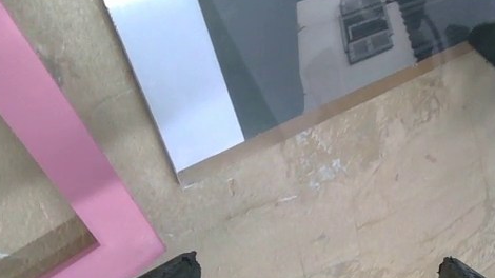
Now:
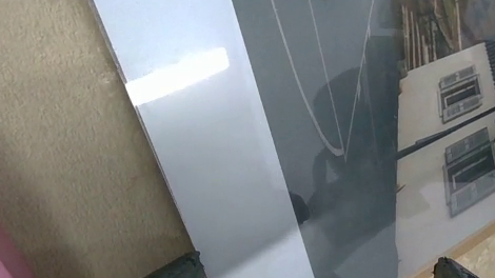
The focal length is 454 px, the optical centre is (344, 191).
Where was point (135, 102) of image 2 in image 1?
out of view
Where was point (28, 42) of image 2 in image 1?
out of view
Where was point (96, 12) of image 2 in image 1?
out of view
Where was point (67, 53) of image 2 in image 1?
out of view
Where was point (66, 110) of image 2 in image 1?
out of view
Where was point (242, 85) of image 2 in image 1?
out of view
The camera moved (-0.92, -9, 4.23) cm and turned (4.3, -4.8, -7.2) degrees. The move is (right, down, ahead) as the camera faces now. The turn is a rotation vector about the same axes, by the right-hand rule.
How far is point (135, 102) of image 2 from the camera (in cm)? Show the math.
Match in image 1: out of view, so can't triangulate
Depth by eye ≈ 13.1 cm
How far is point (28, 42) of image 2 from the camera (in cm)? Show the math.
Match in image 1: out of view, so can't triangulate
Depth by eye ≈ 11.6 cm
